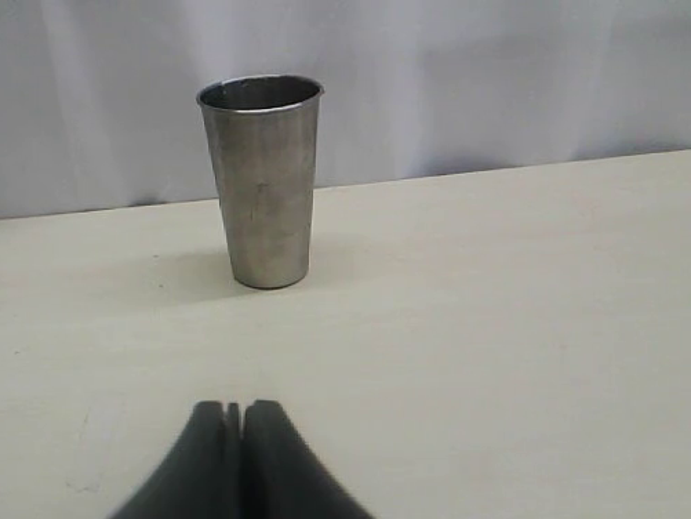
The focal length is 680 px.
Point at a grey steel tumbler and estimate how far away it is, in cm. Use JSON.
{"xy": [259, 118], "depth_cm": 44.1}
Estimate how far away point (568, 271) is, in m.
0.51
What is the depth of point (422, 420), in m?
0.38
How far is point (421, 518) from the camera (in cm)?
32.4
